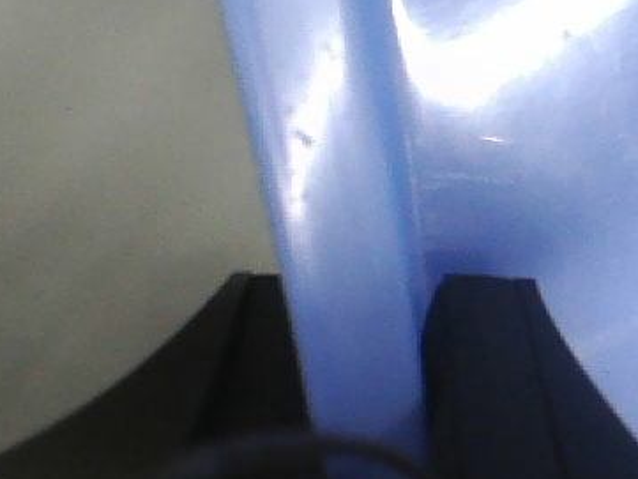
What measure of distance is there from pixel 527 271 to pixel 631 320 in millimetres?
20

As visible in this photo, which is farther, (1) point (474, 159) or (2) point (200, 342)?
(1) point (474, 159)

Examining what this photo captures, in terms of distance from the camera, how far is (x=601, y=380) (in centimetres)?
14.6

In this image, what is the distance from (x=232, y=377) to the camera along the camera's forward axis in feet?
0.291

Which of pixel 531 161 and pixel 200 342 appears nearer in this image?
pixel 200 342

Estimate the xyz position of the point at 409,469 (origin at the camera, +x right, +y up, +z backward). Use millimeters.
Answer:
(9, -23, -92)

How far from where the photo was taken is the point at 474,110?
4.78 inches

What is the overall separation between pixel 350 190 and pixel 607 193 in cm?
5.5

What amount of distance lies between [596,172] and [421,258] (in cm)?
2.9

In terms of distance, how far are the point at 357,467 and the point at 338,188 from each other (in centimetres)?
2.9

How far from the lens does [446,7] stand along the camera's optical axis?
0.376 feet

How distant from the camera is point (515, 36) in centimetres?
11.6

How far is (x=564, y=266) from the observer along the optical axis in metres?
0.131

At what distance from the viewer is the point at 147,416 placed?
7.9 centimetres

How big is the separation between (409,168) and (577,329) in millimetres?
39

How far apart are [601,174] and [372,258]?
53mm

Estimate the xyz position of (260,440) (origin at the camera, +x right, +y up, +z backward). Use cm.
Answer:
(-0.5, -1.8, -8.2)

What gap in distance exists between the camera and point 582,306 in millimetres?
135

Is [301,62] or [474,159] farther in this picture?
[474,159]

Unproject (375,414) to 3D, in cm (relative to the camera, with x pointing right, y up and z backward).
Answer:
(0.6, -1.8, -9.1)

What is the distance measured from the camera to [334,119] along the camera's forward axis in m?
0.084
